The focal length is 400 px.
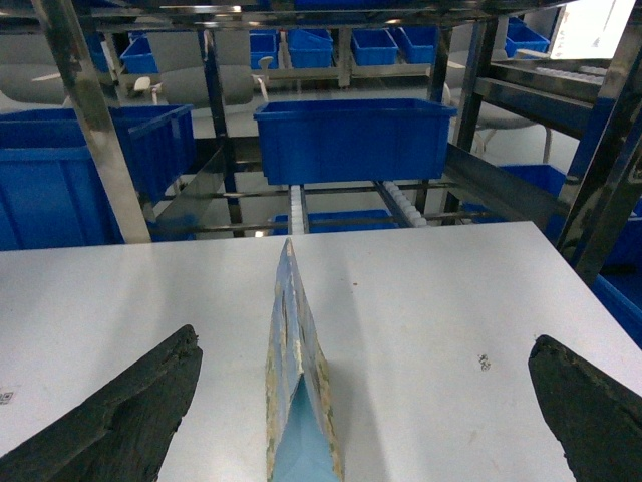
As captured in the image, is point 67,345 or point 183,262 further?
point 183,262

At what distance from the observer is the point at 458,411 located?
1.154 ft

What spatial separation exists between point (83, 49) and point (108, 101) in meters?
0.06

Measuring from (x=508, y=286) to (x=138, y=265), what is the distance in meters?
0.47

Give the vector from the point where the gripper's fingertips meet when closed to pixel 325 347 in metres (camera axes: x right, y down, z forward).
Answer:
(-0.014, 0.078, 0.308)

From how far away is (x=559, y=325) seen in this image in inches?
17.04

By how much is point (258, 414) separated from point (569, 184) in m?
0.55

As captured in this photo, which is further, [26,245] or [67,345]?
[26,245]

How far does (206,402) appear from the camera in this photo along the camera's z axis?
1.189 ft

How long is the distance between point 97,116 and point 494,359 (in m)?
0.50

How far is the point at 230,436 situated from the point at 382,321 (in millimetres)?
191

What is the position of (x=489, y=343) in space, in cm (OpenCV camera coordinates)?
(16.3, 9.7, 41.2)

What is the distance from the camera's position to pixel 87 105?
0.44 meters

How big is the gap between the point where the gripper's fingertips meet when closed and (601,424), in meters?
0.05

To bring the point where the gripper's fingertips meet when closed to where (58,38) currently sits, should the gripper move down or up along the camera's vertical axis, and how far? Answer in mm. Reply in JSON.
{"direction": "up", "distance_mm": 236}

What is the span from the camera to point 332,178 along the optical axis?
96.6 cm

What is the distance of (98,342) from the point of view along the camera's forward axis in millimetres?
421

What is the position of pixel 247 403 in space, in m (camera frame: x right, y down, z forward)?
(-0.075, 0.139, 0.360)

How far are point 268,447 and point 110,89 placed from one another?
1.393 ft

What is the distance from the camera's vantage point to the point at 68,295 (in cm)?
47.8

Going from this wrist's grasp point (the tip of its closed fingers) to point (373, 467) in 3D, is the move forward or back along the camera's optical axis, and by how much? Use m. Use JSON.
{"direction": "forward", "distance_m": 0.212}

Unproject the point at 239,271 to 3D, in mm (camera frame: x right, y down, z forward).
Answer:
(-115, 28, 508)

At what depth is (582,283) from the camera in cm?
48.8

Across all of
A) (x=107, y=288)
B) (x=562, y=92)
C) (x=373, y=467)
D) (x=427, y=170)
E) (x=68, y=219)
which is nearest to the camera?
(x=373, y=467)

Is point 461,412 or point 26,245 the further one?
point 26,245

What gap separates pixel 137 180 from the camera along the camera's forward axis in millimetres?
522

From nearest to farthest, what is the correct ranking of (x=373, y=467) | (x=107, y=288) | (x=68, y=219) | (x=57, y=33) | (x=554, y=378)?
(x=554, y=378) → (x=373, y=467) → (x=57, y=33) → (x=107, y=288) → (x=68, y=219)
